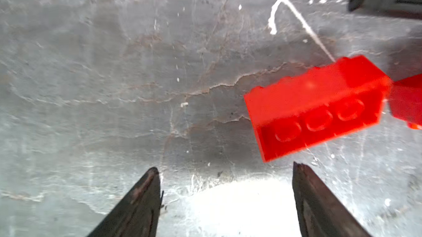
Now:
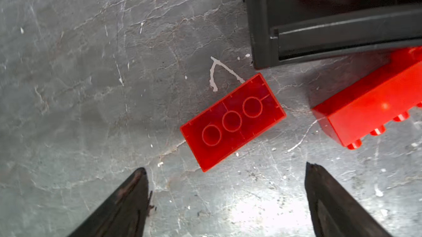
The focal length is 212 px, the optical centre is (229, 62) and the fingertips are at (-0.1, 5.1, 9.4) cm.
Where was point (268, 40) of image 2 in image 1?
out of view
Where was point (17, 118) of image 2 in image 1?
[4, 0]
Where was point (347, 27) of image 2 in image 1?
out of view
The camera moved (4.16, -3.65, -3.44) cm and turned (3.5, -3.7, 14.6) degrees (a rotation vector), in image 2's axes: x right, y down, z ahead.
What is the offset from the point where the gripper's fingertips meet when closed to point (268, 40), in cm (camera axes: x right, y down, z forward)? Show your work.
Same point in image 1: out of view, so can't triangulate
Depth by eye ≈ 11.3 cm
Right of the camera = (x - centre x) × depth / focal length = (268 - 229) × 11.3 / 212 = 2.1 cm
Down from the camera = (y - centre y) × depth / focal length = (40 - 62) × 11.3 / 212 = -1.2 cm
Offset = (right, down, depth) - fingertips = (2.1, -1.2, 11.3) - (-0.1, 5.1, 9.4) = (2.2, -6.3, 1.9) cm
Between the fingers? no
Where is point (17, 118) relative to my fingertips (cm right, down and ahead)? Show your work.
Same point in image 1: (4, 0)
Lens distortion: small, but non-square pixels can throw off triangulation
Depth by eye ≈ 17.6 cm
Right of the camera ≈ -17.7 cm
Down from the camera ≈ 4.4 cm
Offset = (right, down, depth) - fingertips = (-17.7, 4.4, 17.6) - (-0.1, 5.1, 9.4) = (-17.6, -0.7, 8.2) cm
Between the fingers? no
